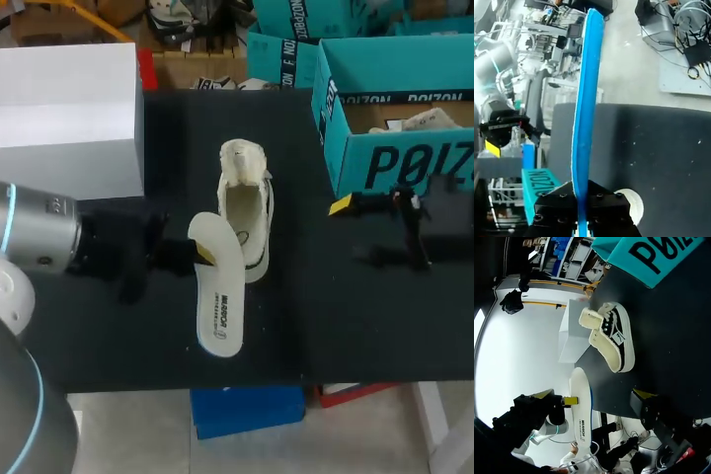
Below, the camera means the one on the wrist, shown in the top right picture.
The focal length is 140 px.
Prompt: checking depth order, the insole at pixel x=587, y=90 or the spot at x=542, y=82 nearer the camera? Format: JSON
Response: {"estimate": "insole at pixel x=587, y=90"}

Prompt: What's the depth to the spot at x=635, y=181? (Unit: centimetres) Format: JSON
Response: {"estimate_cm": 23.2}

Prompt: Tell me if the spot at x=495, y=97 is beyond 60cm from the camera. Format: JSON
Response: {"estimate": false}

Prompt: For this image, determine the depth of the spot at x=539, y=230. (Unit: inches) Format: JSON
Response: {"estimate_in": 2.1}

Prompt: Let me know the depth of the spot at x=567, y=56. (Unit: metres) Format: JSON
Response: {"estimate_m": 2.730}

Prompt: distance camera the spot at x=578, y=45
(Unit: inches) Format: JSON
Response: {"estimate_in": 80.9}

